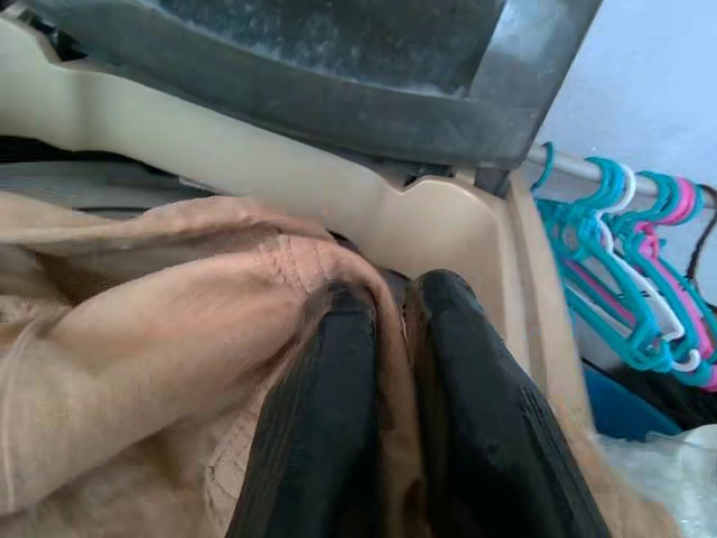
**Question:** The spot at (186, 460) is it farther from camera than the spot at (347, 157)?
A: Yes
B: No
**Answer:** B

**Question:** How far away from the viewer does the spot at (501, 90) sit?
A: 12.8 inches
B: 7.3 inches
**Answer:** A

**Question:** Which one is more in the foreground, the spot at (82, 37) or the spot at (197, 484)?
A: the spot at (82, 37)
B: the spot at (197, 484)
**Answer:** B

